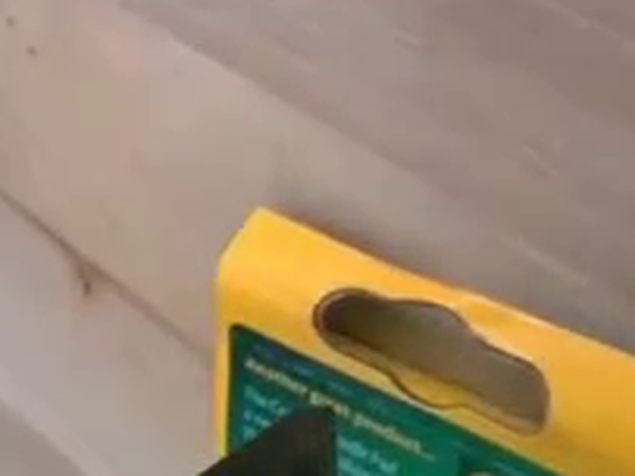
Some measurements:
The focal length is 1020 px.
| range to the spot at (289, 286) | 13.1 centimeters. |
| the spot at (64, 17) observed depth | 16.4 centimeters. |
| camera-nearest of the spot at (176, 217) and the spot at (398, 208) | The spot at (398, 208). |
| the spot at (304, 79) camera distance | 13.4 centimeters. |
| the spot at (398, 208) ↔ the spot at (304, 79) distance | 2.1 centimeters. |
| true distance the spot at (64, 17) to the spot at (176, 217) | 3.5 centimeters. |
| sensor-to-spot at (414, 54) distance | 12.1 centimeters. |
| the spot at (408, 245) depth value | 12.9 centimeters. |
